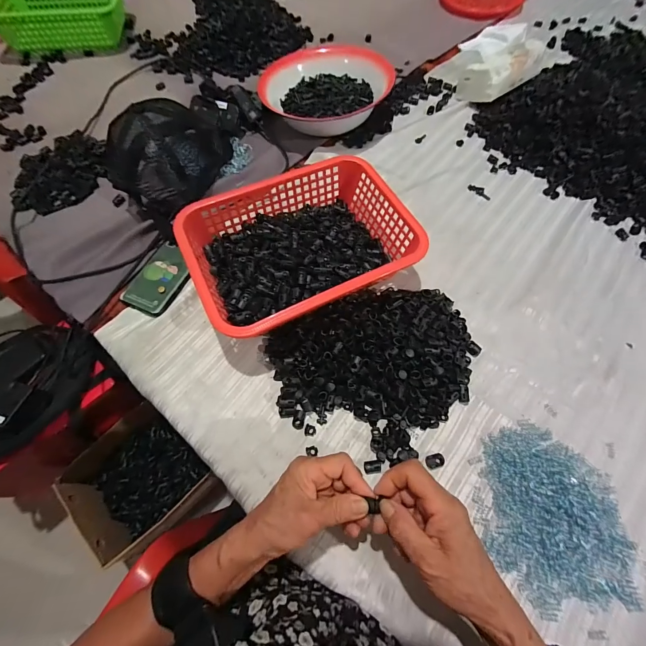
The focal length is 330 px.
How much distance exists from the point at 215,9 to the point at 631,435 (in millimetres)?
1174

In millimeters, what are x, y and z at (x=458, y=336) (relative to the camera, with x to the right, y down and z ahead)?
(184, 18, 441)

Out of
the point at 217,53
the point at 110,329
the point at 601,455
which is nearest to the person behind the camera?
the point at 601,455

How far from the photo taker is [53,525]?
0.752 metres

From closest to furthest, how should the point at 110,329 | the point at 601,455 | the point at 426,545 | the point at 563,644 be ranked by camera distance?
the point at 426,545, the point at 563,644, the point at 601,455, the point at 110,329

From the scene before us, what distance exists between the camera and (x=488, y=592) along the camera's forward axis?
0.781ft

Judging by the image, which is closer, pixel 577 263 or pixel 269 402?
pixel 269 402

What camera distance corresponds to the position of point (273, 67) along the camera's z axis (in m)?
0.642

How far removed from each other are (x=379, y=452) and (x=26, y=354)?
0.685 metres

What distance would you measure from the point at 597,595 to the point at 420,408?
0.799 ft

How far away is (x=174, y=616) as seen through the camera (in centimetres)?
26.9

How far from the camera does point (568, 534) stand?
0.346 m

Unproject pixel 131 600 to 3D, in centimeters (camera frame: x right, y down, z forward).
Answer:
(-17.2, 25.0, 29.3)

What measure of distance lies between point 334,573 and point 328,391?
0.607 ft

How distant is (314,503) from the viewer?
27.9 centimetres

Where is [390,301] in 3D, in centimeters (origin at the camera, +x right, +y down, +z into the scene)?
(9.3, -3.0, 44.9)

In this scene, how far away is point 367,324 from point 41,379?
0.626m

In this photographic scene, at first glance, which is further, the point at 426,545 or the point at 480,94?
the point at 480,94

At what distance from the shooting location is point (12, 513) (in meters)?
0.734

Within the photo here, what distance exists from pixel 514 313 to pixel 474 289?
63 mm

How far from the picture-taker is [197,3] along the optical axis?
2.834ft

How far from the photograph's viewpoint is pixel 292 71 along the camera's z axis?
25.81 inches

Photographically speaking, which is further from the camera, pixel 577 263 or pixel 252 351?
pixel 577 263
